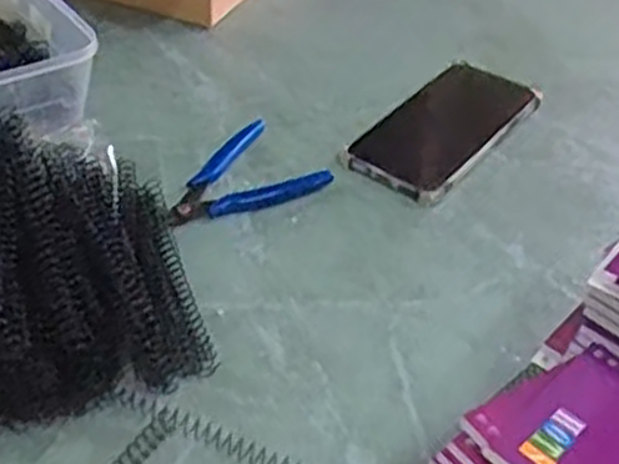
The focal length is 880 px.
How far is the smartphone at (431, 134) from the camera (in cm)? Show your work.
Opposite edges: (346, 164), (541, 94)
Actual size across the line of sight: about 15.9 cm
Apparent size = sqrt((541 - 346)^2 + (164 - 94)^2) = 207 px
Distance = focal length * actual size / apparent size = 880 * 15.9 / 207 = 67.6 cm
